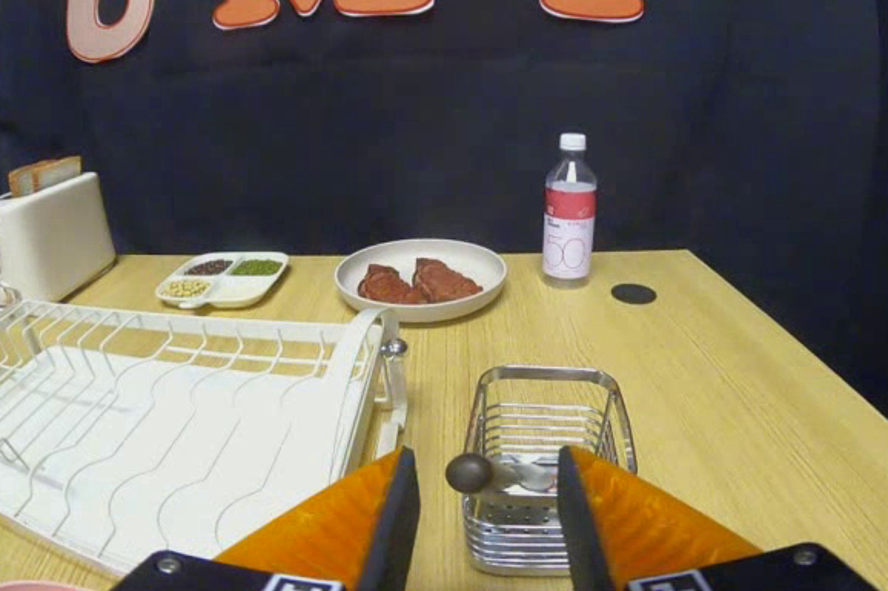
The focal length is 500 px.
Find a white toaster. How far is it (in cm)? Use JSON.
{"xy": [69, 237], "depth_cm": 47.5}
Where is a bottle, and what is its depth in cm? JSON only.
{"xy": [573, 183], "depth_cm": 53.5}
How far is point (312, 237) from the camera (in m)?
0.72
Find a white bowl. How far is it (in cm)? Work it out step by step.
Pixel: (478, 264)
Edge pixels: (335, 280), (504, 280)
Size in pixels = 504 - 335 = 169 px
Real size ≈ 18.9 cm
Depth = focal length * real size / size in pixels = 500 * 18.9 / 169 = 55.9 cm
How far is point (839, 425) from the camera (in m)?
0.28
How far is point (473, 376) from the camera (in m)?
0.37
